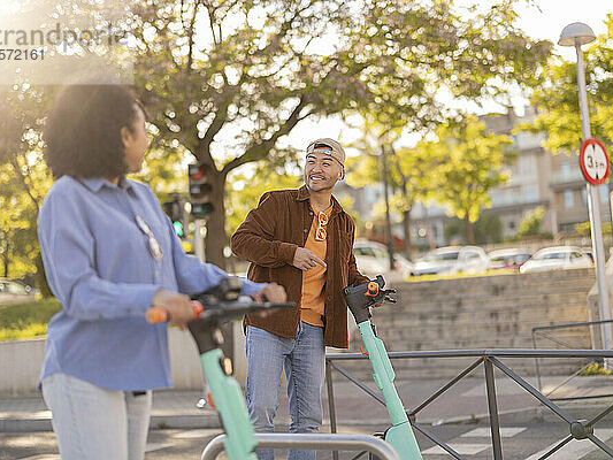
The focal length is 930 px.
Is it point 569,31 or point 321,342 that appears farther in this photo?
point 569,31

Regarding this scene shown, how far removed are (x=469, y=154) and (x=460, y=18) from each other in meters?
27.6

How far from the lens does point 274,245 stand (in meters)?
4.45

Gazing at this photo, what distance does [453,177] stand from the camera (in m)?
42.2

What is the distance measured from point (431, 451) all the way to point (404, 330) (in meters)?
9.40

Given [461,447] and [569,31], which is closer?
[461,447]

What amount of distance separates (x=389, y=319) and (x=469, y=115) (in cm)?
382

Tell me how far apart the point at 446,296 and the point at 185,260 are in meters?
14.2

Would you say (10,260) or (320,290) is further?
(10,260)

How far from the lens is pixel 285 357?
4.63 metres

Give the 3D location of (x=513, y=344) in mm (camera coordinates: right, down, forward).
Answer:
(3134, 1732, 14010)

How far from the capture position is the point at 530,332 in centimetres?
1421

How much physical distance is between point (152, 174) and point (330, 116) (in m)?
7.67

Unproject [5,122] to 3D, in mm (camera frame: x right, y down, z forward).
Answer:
(-4266, -1523, 13099)

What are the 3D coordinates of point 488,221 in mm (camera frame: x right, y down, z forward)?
(13293, -631, 67696)

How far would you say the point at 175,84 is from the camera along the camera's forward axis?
1389cm

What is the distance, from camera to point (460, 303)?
16.0 metres

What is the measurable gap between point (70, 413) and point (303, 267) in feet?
6.23

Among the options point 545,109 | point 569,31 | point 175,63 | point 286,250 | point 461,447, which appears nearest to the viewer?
point 286,250

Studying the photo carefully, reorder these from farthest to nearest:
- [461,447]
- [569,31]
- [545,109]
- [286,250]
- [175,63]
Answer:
[545,109]
[175,63]
[569,31]
[461,447]
[286,250]

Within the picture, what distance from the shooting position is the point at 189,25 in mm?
14655

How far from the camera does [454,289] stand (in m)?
17.2

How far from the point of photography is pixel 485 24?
48.8 feet
